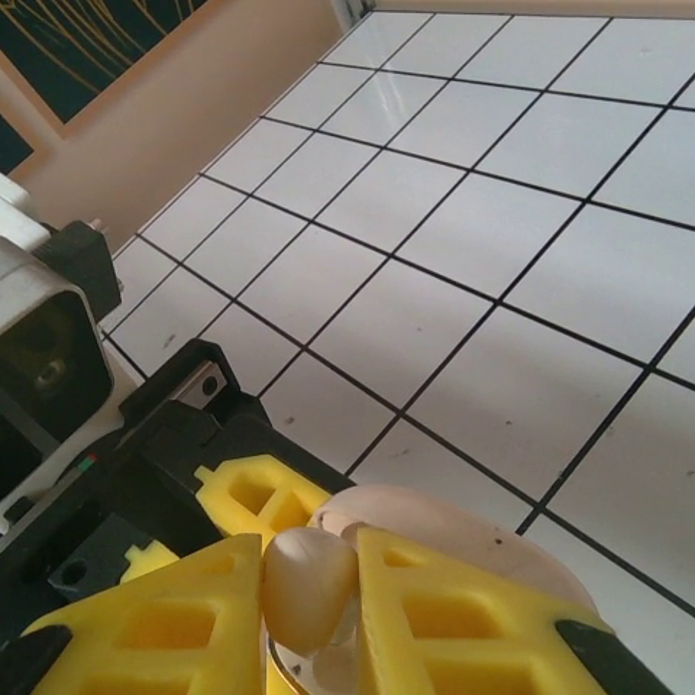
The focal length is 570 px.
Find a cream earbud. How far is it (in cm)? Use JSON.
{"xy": [307, 579], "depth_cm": 8.0}
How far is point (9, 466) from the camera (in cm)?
11.4
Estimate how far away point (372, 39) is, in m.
0.66
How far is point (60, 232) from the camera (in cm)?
12.0
